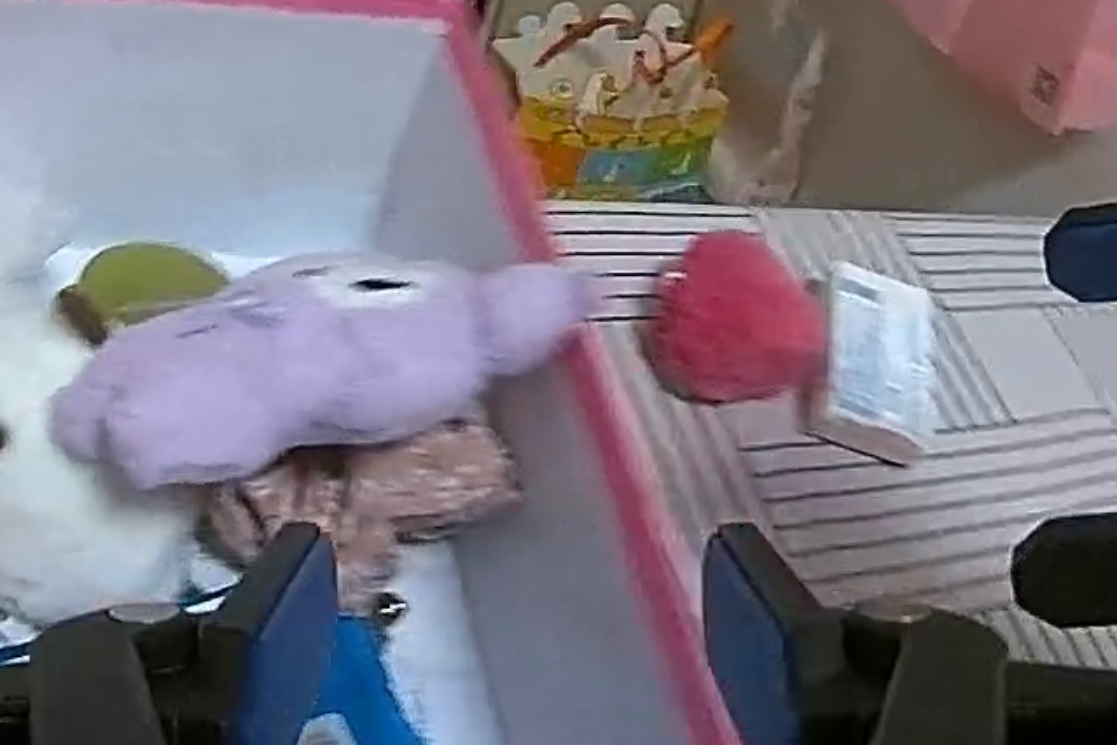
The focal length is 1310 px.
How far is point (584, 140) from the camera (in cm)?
135.5
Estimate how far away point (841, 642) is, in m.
0.112
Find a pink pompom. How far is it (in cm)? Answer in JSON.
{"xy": [738, 326], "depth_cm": 42.5}
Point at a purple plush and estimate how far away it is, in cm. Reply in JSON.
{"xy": [312, 348], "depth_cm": 27.5}
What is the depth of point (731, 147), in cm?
144.5
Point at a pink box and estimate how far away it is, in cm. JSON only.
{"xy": [233, 112], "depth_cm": 38.3}
